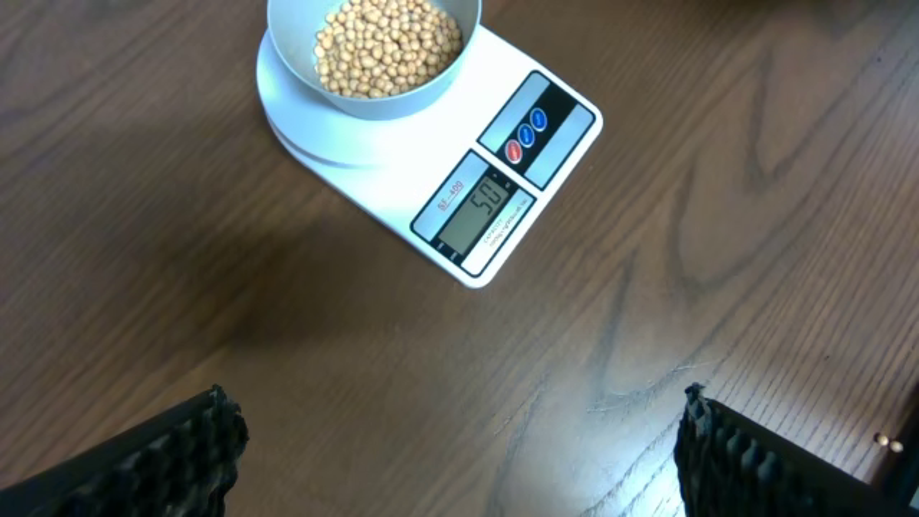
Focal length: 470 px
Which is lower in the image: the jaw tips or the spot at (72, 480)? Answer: the spot at (72, 480)
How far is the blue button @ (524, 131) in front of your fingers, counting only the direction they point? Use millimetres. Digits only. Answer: 248
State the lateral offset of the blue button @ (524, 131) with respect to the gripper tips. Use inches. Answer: right: 1.6
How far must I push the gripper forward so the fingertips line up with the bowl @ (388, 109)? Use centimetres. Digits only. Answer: 20.7
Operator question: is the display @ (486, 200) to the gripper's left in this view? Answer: no
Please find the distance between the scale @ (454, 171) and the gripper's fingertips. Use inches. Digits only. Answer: 9.0
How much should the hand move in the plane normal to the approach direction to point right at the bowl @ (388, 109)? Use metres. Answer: left: 0.042 and up: 0.032
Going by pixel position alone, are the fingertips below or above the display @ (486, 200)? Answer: below
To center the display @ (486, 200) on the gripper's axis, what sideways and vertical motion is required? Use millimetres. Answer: right: 15 and down: 27
